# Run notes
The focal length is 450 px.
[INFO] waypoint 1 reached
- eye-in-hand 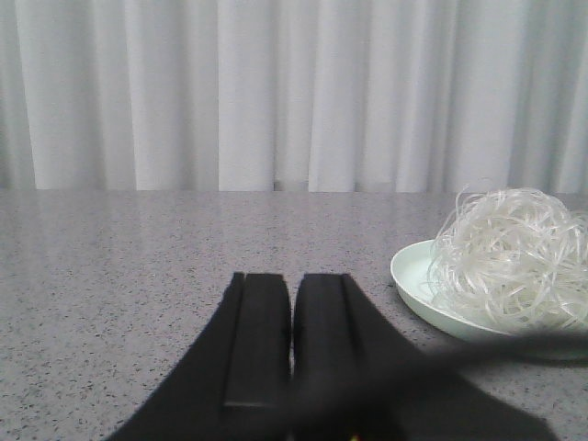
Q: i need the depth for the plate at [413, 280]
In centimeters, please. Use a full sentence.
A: The depth of the plate at [413, 280] is 38.9 cm.
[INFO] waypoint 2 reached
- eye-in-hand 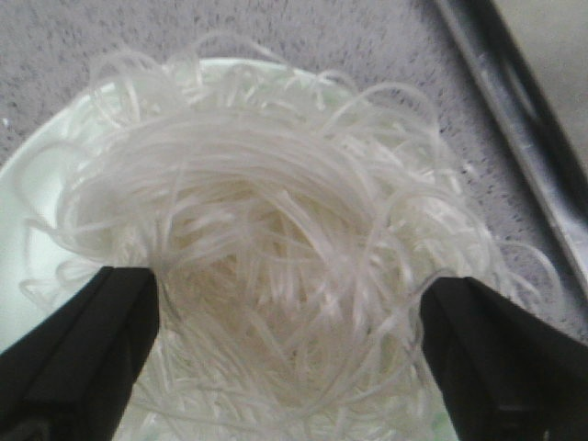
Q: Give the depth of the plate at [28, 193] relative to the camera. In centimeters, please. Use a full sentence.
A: The distance from the camera to the plate at [28, 193] is 17.1 cm.
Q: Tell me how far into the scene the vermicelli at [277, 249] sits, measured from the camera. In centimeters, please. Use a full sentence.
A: The vermicelli at [277, 249] has a depth from the camera of 12.6 cm.
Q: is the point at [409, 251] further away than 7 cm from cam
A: yes
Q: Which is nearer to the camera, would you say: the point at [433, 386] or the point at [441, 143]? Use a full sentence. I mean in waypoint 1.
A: Looking at the point at [433, 386] and the point at [441, 143], what sits nearer the lens is the point at [433, 386].
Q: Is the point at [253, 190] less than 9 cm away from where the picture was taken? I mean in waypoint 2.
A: no
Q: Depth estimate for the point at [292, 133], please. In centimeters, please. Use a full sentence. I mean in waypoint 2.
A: The distance from the camera to the point at [292, 133] is 13.6 cm.
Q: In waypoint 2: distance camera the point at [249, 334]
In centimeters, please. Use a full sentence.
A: The camera sees the point at [249, 334] at a depth of 12.3 cm.
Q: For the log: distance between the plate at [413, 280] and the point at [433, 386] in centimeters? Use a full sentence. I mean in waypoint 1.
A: The distance of the plate at [413, 280] from the point at [433, 386] is about 33.2 cm.
